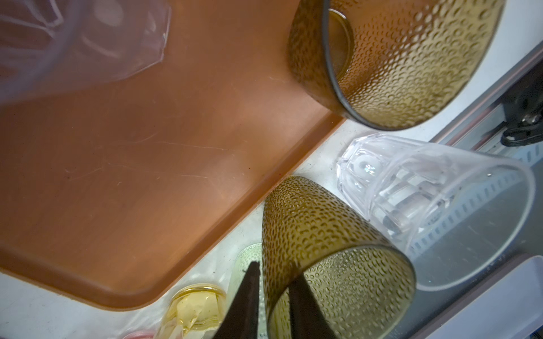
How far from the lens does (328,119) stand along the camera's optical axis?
6.08 inches

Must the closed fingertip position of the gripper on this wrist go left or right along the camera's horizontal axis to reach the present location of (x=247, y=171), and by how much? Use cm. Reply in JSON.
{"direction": "left", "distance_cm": 2.0}

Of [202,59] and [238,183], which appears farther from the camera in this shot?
[238,183]

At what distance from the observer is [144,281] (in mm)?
174

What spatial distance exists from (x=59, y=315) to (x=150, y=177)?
158 mm

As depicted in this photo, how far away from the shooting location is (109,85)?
11.7 centimetres

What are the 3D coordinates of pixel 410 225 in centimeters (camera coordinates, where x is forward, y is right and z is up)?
(10.2, 7.4, -2.9)

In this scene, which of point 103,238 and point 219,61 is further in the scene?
point 103,238

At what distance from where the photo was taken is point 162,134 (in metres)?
0.133

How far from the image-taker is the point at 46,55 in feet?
0.346

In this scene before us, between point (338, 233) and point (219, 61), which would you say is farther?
point (219, 61)

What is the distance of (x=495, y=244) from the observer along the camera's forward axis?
0.122 meters

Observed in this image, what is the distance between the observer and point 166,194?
5.88 inches

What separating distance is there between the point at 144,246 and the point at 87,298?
60 millimetres

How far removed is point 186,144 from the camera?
139mm

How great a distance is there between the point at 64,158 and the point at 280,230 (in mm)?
148

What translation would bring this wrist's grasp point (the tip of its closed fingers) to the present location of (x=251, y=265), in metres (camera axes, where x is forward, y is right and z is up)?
(-0.004, -0.009, 0.007)

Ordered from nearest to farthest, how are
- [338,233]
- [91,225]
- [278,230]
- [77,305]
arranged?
[338,233], [278,230], [91,225], [77,305]

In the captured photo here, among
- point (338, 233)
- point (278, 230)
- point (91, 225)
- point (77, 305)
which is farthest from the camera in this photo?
point (77, 305)

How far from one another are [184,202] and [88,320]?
0.498 feet

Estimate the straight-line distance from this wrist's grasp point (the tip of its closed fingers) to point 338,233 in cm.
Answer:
3.9

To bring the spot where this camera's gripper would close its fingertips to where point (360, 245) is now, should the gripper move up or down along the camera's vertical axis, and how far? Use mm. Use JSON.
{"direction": "up", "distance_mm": 20}

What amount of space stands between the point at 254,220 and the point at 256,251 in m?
0.027

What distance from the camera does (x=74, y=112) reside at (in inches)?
4.64

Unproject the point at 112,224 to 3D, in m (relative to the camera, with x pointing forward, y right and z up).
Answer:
(0.148, -0.125, -0.042)

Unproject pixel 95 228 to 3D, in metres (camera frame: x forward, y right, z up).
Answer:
(0.147, -0.137, -0.045)

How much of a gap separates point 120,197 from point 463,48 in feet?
0.708
